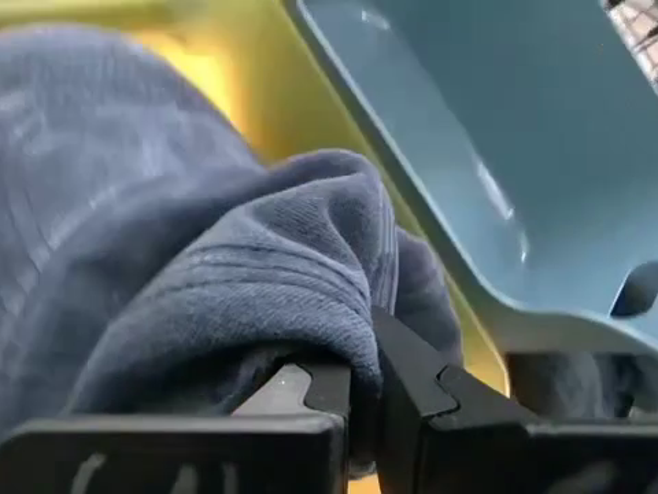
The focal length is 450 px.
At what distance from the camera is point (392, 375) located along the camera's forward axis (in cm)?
7.4

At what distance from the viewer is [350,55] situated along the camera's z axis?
0.308 meters

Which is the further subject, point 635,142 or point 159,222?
point 635,142

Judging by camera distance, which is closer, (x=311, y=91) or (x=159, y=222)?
(x=159, y=222)

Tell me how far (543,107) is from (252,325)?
303mm

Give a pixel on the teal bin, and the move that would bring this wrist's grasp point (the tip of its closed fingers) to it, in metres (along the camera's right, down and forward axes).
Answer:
[524,153], offset (0.134, -0.089, 0.216)

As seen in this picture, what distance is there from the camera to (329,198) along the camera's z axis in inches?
3.84

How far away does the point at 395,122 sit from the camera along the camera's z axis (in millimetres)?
312

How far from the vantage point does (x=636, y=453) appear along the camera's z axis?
0.036 metres

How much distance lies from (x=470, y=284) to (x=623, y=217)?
0.552 feet

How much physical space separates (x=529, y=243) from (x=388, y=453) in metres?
0.295

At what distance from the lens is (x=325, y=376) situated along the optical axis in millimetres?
69

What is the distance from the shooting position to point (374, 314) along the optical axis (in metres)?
0.098

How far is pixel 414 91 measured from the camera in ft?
1.099

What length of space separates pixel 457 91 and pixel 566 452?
1.102ft

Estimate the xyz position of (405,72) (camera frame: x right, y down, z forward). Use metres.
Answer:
(0.057, -0.132, 0.336)

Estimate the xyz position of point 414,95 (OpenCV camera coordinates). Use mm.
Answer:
(64, -113, 333)
